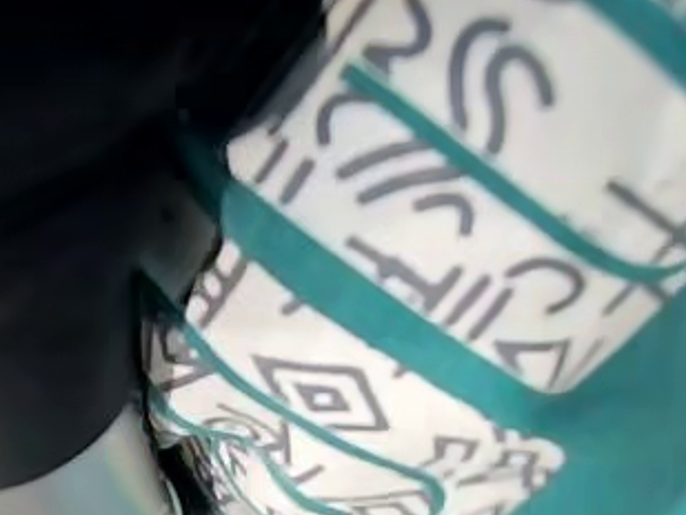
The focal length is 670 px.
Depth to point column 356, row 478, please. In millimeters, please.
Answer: roughly 106 millimeters
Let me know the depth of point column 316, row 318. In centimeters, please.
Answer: roughly 9.5 centimeters
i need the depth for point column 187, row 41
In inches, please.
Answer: roughly 3.5 inches
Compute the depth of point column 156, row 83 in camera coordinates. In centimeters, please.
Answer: roughly 8.8 centimeters
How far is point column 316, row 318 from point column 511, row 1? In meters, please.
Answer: roughly 0.043 meters
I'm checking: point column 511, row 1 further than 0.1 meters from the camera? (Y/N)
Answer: N
